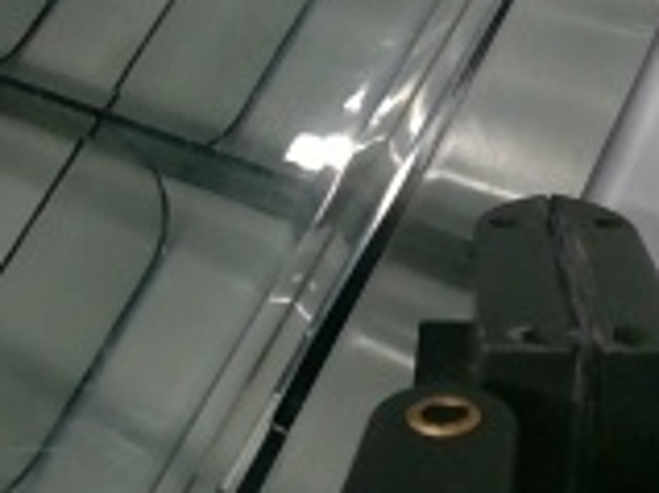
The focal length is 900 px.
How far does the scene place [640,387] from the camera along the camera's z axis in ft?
0.234

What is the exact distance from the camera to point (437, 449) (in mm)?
66

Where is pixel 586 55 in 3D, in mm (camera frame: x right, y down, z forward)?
(38, -28, 128)

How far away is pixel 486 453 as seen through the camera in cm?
6.4

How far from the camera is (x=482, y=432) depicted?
6.6 centimetres

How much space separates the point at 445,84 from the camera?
0.086 metres

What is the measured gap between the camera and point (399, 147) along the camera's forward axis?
0.264 feet

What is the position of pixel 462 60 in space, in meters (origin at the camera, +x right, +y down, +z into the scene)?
(0.013, -0.019, 0.089)

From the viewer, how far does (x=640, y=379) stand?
0.233 feet

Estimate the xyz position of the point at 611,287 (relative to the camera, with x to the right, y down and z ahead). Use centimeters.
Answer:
(2.6, 0.4, 8.0)

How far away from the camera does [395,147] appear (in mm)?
80

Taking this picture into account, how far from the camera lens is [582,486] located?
0.074 meters
